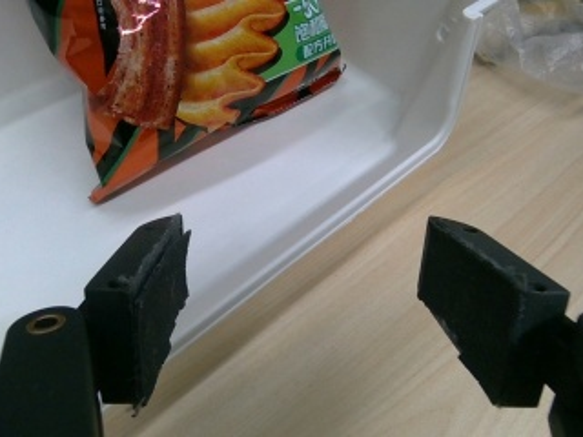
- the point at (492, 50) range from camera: 11 inches.
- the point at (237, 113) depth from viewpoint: 8 inches.
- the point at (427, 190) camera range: 9 inches.
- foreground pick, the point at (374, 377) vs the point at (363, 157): The point at (374, 377).
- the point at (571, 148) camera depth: 10 inches.
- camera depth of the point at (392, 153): 9 inches.
